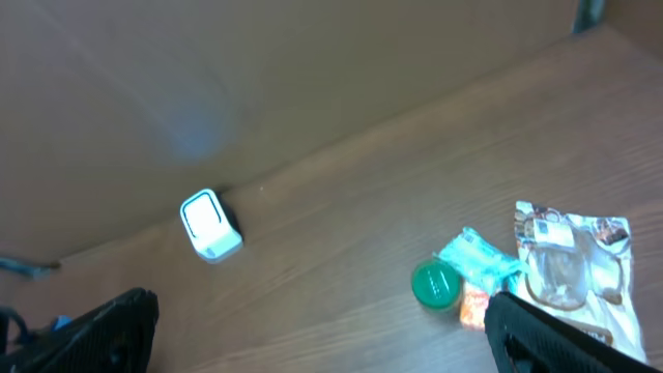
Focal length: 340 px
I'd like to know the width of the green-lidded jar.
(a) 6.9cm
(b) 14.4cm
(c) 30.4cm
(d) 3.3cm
a
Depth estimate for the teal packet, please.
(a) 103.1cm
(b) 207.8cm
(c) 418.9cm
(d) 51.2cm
d
